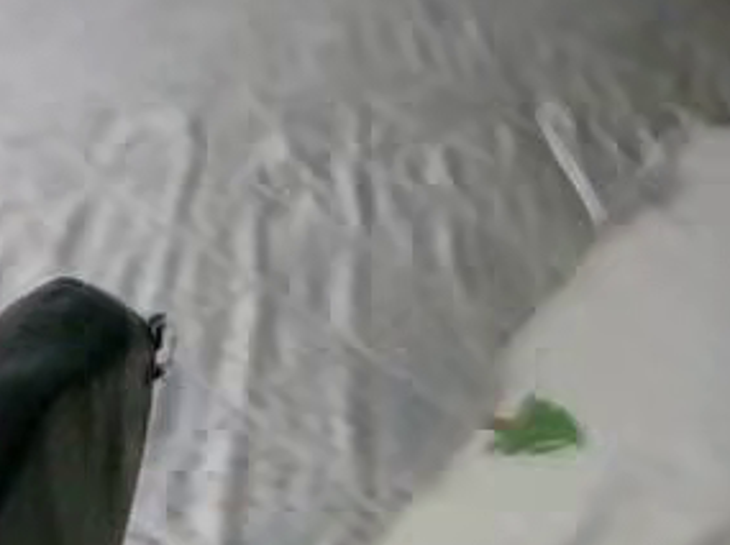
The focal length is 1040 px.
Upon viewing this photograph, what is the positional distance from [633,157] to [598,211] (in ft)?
0.339

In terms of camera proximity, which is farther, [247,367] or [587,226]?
[587,226]

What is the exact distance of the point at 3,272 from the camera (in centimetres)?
73.3

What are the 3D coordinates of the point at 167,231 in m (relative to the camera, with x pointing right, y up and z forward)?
(-0.147, 0.030, 0.785)

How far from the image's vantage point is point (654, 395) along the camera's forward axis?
444 mm

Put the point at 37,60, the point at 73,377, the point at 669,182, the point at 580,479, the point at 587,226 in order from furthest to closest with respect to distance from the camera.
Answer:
the point at 37,60 → the point at 587,226 → the point at 669,182 → the point at 580,479 → the point at 73,377

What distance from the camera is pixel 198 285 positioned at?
733 mm

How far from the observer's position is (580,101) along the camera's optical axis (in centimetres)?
100.5

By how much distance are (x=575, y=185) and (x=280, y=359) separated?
1.095 feet

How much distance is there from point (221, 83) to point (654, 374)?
63.6 centimetres

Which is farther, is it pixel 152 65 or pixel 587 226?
pixel 152 65

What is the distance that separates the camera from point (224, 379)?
65.1 cm

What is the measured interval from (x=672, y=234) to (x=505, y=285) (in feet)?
0.697

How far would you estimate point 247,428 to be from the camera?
2.027 feet

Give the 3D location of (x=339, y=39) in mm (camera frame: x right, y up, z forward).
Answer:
(-27, 240, 1089)

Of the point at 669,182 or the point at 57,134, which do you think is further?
the point at 57,134

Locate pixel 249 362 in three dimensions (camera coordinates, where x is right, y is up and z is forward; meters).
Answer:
(-0.074, -0.058, 0.669)

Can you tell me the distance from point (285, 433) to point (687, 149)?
0.331 meters

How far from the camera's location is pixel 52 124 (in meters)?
0.908

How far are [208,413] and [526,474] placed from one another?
0.815 ft

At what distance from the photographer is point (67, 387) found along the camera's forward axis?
0.080 metres

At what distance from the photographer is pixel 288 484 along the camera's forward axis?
0.583 metres

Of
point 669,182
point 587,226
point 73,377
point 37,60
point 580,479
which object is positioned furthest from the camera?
point 37,60
